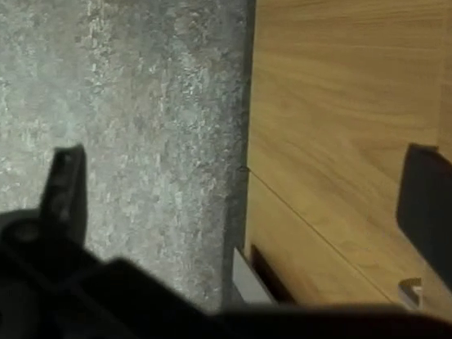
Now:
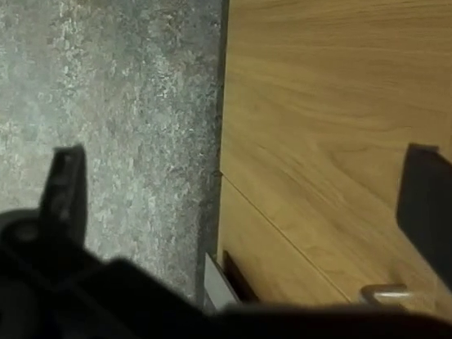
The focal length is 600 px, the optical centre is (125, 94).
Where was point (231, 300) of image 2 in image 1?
[261, 294]
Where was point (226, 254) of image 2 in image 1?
[255, 248]
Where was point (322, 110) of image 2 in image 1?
[355, 108]
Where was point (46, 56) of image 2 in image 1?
[74, 55]
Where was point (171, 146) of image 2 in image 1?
[197, 142]
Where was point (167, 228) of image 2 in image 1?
[194, 223]
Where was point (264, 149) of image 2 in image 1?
[294, 145]
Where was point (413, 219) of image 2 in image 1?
on the gripper
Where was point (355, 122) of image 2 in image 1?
[390, 120]
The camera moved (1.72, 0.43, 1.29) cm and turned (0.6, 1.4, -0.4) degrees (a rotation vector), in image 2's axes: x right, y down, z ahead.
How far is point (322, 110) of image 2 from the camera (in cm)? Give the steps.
In image 1: (355, 108)
Lens distortion: small
Without the rotation = (355, 108) rotated by (-0.6, -1.4, 0.4) degrees = (338, 116)
Shift in x = 338 − 322 = 16 px
Pixels from centre = 338 − 125 = 213 px
Depth = (focal length × move right − pixels from centre × move ahead) ÷ shift = (600 × 1.72 − 213 × 1.29) ÷ 16 = (1032 − 274.77) ÷ 16 = 757.23 ÷ 16 = 47.3 cm
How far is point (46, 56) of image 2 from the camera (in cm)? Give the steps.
In image 1: (74, 55)
Lens distortion: small
Without the rotation = (74, 55) rotated by (-0.6, -1.4, 0.4) degrees = (59, 61)
Shift in x = 59 − 46 = 13 px
Pixels from centre = 59 − 125 = -66 px
Depth = (focal length × move right − pixels from centre × move ahead) ÷ shift = (600 × 1.72 − (-66) × 1.29) ÷ 13 = (1032 − (-85.14)) ÷ 13 = 1117.14 ÷ 13 = 85.9 cm
